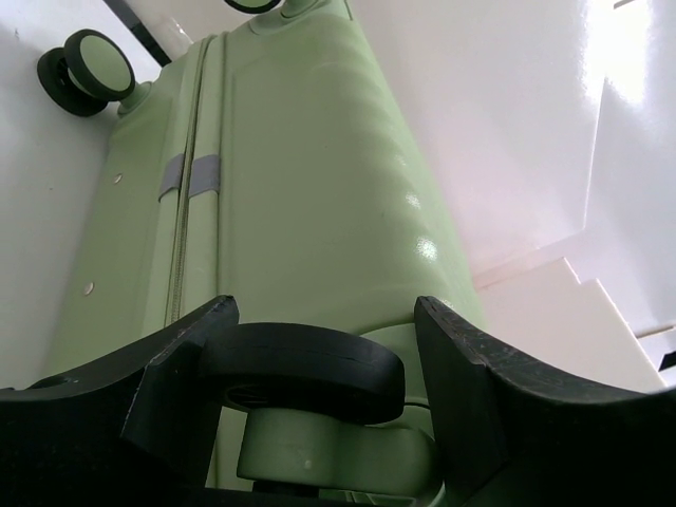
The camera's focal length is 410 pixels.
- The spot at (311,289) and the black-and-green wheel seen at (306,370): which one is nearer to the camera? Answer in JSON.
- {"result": "black-and-green wheel seen at (306,370)"}
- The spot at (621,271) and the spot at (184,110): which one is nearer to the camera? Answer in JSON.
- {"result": "spot at (184,110)"}
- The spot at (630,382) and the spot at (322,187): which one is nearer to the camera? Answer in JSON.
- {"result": "spot at (322,187)"}
